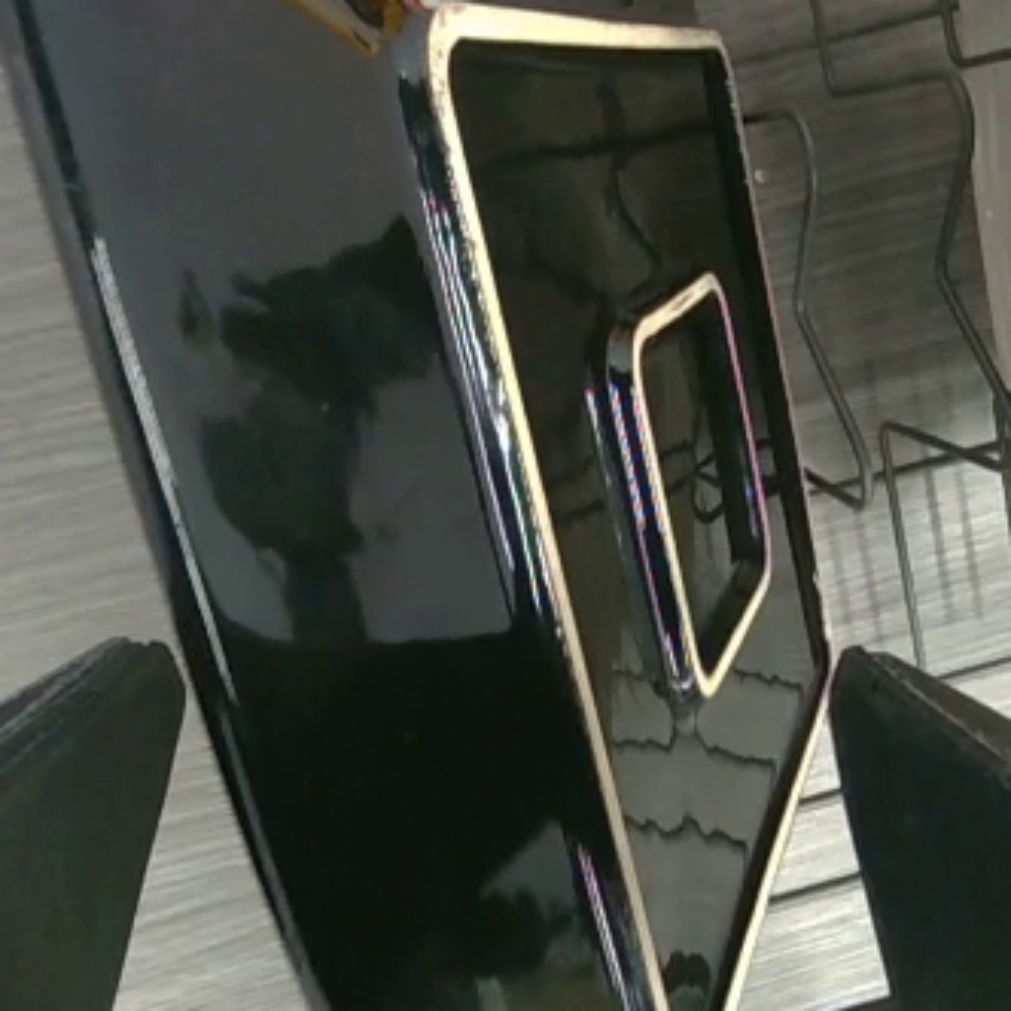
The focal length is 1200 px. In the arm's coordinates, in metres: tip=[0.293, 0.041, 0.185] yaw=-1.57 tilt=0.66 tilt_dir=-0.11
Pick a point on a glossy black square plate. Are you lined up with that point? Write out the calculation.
Glossy black square plate: pixel (467, 455)
Spot straight below the gripper: (499, 664)
Offset right in the picture ≈ -0.005 m
Offset up in the picture ≈ 0.029 m
Picture right, in the arm's axes = (cos(yaw), sin(yaw)) = (cos(-1.57), sin(-1.57)) = (0.001, -1.000)
Picture up, in the arm's axes = (-sin(yaw), cos(yaw)) = (1.000, 0.001)
Move = offset right × picture right + offset up × picture up = -0.005 × (0.001, -1.000) + 0.029 × (1.000, 0.001) = (0.029, 0.005) m
Target = tip + move = (0.293, 0.041) + (0.029, 0.005) = (0.322, 0.046) m
Length of the move = √(0.029² + 0.005²) = 0.029 m
Lined up (within 0.02 m)? 0.029 ≥ 0.02, so no
